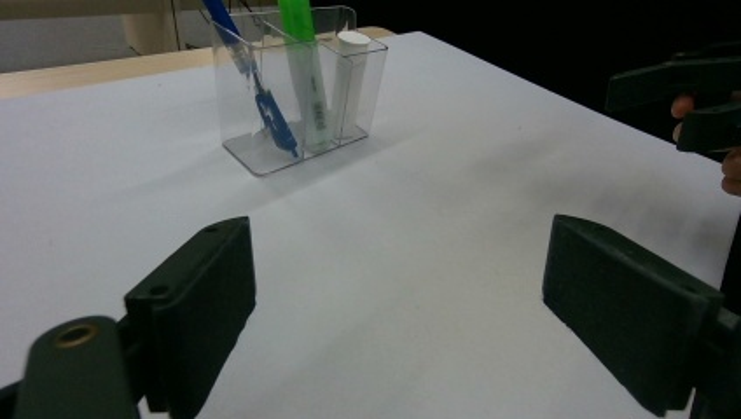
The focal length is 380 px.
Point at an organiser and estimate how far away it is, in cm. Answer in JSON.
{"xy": [297, 86], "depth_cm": 26.7}
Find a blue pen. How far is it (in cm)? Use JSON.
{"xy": [273, 119], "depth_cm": 27.2}
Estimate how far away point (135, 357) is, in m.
0.063
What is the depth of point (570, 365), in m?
0.220
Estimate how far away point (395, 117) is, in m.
0.412
